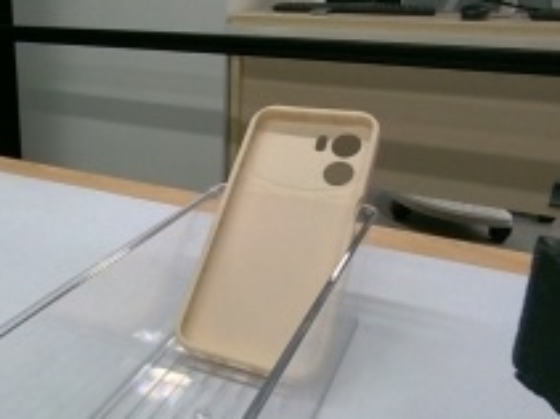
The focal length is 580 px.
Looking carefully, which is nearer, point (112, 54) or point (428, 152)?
point (428, 152)

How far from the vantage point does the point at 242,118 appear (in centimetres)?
162.4

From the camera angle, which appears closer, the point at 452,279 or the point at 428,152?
the point at 452,279

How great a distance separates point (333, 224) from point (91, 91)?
62.34 inches

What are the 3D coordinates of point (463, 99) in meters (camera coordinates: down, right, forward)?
(-0.254, 0.415, 1.415)

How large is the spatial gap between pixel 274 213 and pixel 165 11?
1.35 meters

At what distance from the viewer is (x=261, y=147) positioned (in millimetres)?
372

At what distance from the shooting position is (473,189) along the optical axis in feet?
4.85

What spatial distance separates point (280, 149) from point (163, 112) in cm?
137.6

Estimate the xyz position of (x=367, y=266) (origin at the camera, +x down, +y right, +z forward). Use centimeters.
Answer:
(4.2, 6.2, 43.2)

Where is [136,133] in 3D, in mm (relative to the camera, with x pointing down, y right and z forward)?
(-233, -440, 1732)

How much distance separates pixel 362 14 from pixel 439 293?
4.446 ft

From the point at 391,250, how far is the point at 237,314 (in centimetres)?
18.8

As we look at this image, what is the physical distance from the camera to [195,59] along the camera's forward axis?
1591 mm

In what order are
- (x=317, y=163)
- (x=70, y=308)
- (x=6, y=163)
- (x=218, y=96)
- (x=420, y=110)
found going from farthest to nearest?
(x=218, y=96)
(x=420, y=110)
(x=6, y=163)
(x=317, y=163)
(x=70, y=308)

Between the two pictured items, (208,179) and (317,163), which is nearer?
(317,163)

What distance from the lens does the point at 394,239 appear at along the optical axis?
1.741 feet

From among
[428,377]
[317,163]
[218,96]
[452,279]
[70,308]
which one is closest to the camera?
[70,308]

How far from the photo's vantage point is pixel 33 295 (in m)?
0.35

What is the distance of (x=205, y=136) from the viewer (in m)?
1.66

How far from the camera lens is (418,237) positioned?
1.777 feet

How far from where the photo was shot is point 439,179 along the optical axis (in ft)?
4.92

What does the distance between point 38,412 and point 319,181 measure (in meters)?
0.20
